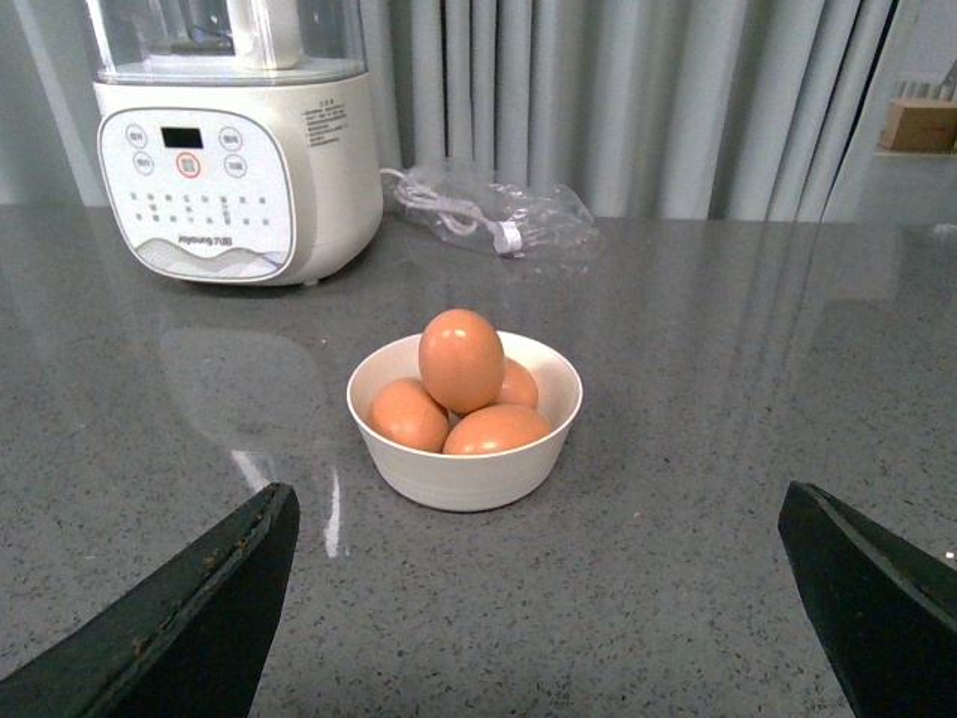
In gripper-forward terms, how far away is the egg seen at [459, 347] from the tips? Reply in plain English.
16.8 centimetres from the fingertips.
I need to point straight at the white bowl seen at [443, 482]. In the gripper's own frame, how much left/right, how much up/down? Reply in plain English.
Move the gripper 2.5 centimetres to the left and 11.2 centimetres down.
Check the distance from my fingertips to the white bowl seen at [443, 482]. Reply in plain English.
About 17.5 centimetres.
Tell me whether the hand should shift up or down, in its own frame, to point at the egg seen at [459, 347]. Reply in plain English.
In the gripper's own frame, the vertical direction toward the egg seen at [459, 347] is down.
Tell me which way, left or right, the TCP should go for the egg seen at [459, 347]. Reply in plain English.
That's left.
